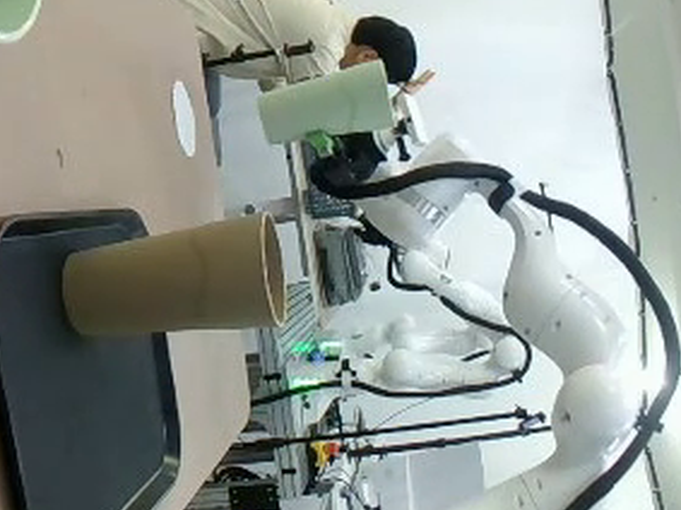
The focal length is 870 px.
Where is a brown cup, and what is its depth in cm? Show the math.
Pixel: (212, 275)
Opposite edges: (165, 234), (180, 327)
Size in pixels = √((180 - 165)² + (327 - 234)²) = 94 px
Real size ≈ 6.7 cm
Distance = focal length × real size / size in pixels = 870 × 6.7 / 94 = 62.0 cm
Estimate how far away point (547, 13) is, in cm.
342.6
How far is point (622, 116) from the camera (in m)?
3.917
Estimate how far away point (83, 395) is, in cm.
65.6
